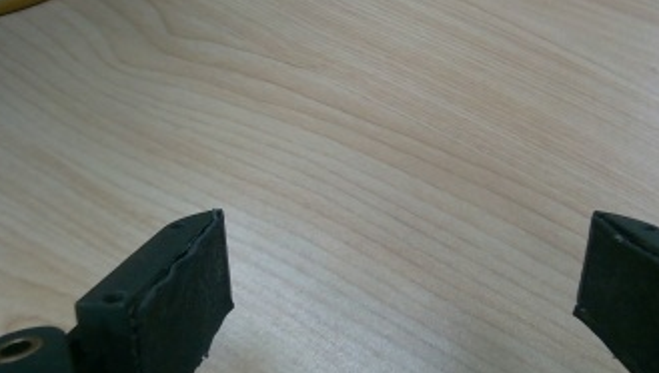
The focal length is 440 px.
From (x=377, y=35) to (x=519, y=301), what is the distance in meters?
0.132

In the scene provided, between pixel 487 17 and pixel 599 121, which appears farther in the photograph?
pixel 487 17

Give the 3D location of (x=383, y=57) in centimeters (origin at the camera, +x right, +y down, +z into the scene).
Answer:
(2.4, -5.7, 19.2)

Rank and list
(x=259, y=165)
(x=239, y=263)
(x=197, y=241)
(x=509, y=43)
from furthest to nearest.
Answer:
(x=509, y=43)
(x=259, y=165)
(x=239, y=263)
(x=197, y=241)

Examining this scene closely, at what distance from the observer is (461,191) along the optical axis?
0.152m

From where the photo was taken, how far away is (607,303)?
79mm

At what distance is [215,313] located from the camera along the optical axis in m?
0.090

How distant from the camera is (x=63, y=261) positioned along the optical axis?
5.40 inches

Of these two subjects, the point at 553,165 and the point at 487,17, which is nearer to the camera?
the point at 553,165

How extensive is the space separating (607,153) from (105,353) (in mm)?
177

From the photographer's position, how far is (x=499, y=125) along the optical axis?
0.170 meters

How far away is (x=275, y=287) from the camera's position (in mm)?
132

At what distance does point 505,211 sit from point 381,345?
2.55 inches

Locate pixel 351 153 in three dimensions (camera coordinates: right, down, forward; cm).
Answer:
(0.9, -1.2, 16.2)

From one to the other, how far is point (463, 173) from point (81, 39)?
169 mm

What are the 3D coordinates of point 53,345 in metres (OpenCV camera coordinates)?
(-0.037, 0.022, 0.061)

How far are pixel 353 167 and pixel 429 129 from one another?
0.117 feet

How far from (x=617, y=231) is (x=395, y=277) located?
0.225ft

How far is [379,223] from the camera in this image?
0.475 ft

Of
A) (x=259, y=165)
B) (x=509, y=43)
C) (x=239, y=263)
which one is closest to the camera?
(x=239, y=263)

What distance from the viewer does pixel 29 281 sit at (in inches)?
5.27

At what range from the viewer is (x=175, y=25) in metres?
0.202

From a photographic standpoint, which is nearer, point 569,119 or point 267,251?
point 267,251
